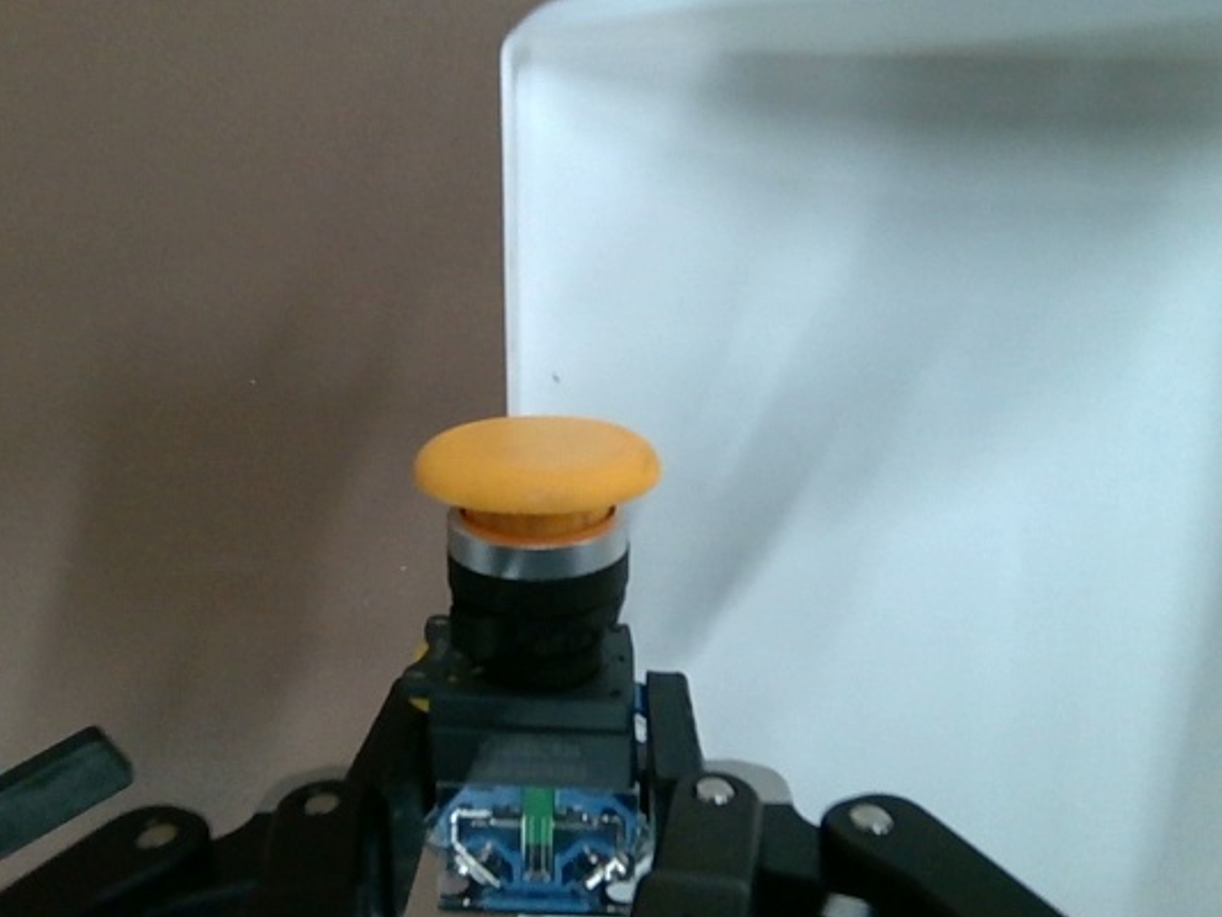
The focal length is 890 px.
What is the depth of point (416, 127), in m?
0.373
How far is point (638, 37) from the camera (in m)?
0.151
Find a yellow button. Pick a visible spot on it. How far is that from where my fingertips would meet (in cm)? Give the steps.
Where the fingertips would meet: at (538, 720), depth ~ 16.4 cm
Yellow button: at (528, 475), depth ~ 13.3 cm
Ahead = object depth - fingertip depth = 13.3 - 16.4 = -3.1 cm
Right of the fingertips ~ 0.1 cm
Down from the fingertips ~ -4.8 cm
Total distance = sqrt(ahead**2 + right**2 + down**2) = sqrt((-3.1)**2 + 0.1**2 + (-4.8)**2) = 5.7 cm
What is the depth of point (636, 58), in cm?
16.2
